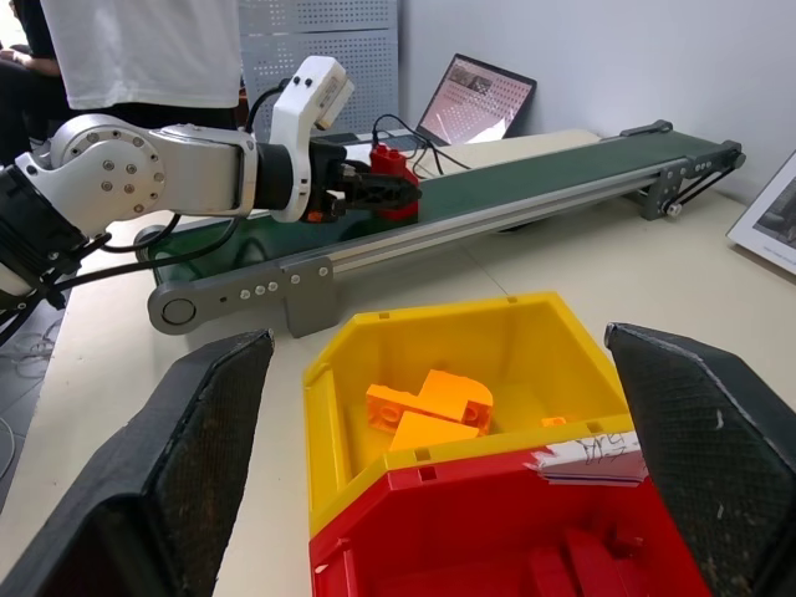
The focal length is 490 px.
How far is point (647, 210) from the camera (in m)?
0.599
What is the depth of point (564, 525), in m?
0.244
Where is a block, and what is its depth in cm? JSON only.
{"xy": [443, 386], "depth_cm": 31.7}
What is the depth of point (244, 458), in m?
0.084
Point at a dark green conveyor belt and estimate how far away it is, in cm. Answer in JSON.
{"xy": [261, 239], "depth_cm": 40.6}
